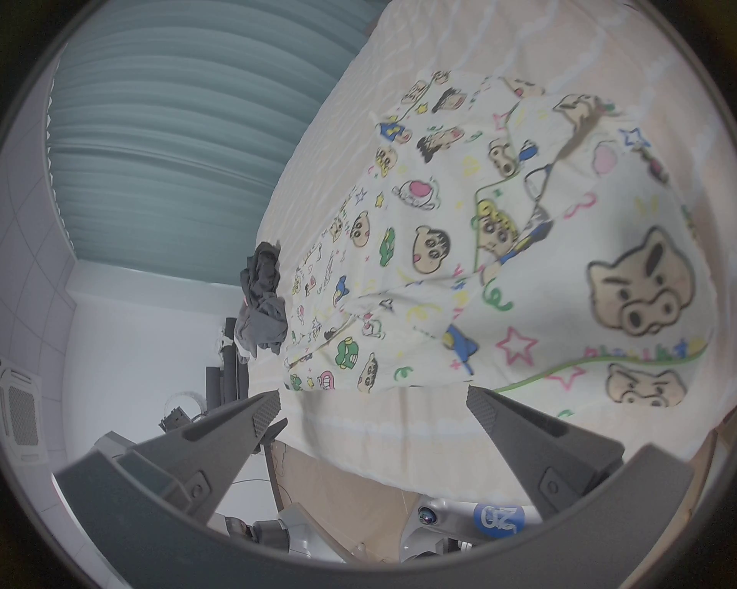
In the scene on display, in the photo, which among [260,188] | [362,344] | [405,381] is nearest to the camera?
[405,381]

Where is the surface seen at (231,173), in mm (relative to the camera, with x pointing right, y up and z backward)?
(-1073, 948, -1225)

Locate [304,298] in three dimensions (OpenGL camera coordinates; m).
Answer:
(-0.142, -0.009, -0.433)

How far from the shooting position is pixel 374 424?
0.720 ft

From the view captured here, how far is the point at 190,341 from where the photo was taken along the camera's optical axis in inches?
71.99

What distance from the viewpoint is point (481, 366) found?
0.394ft

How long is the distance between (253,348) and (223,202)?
54.82 inches

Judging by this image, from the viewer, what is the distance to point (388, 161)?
0.820 ft

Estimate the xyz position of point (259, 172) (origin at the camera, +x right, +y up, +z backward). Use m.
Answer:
(-0.861, 0.965, -1.302)

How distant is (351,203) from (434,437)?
0.346 meters

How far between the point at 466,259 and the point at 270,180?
176.8cm

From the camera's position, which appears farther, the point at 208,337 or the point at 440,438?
the point at 208,337

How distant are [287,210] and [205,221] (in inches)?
56.44

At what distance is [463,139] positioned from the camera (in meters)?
0.164

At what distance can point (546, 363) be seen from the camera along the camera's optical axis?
9.1 centimetres

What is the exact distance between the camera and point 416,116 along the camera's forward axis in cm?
21.7

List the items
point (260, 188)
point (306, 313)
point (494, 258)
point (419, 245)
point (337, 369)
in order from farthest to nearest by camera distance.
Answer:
point (260, 188) > point (306, 313) > point (337, 369) > point (419, 245) > point (494, 258)

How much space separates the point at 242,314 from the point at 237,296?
6.111 feet

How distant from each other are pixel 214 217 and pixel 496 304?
7.060 ft

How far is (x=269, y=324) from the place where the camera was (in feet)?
1.672

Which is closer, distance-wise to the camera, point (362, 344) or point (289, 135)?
point (362, 344)

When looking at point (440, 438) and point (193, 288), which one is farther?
point (193, 288)

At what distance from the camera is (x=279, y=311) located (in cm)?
53.2
